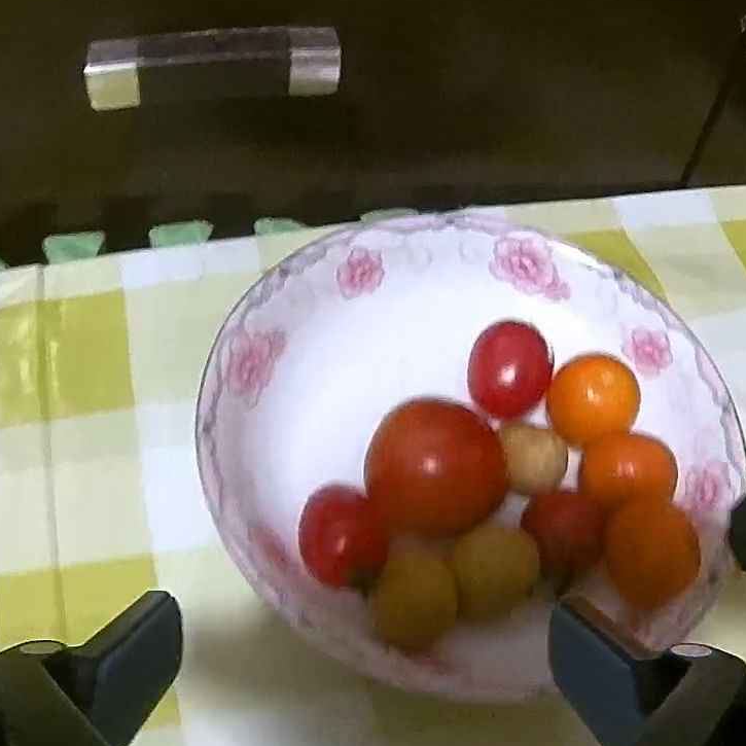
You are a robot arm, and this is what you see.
The large red tomato located at 433,463 is at a depth of 22.4 centimetres.
The breadth of the large red tomato located at 433,463 is about 4.3 centimetres.
The camera sees the metal drawer handle located at 213,67 at a depth of 24.6 centimetres.
